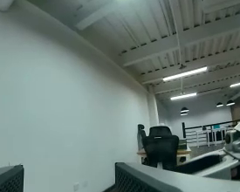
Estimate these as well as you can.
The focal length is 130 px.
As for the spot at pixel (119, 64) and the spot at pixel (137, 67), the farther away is the spot at pixel (137, 67).
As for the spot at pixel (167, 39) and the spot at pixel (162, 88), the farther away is the spot at pixel (162, 88).
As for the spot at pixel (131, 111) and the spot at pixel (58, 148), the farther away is the spot at pixel (131, 111).
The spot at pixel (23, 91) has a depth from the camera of 96 cm.
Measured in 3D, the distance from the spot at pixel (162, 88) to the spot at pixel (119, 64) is 230 cm.
